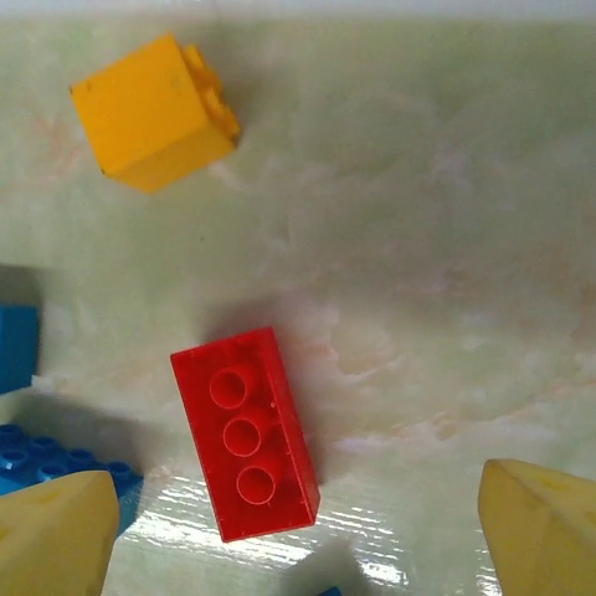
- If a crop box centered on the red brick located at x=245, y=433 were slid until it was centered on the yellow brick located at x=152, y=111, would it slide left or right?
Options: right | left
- left
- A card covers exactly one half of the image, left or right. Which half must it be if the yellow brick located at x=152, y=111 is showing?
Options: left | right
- right
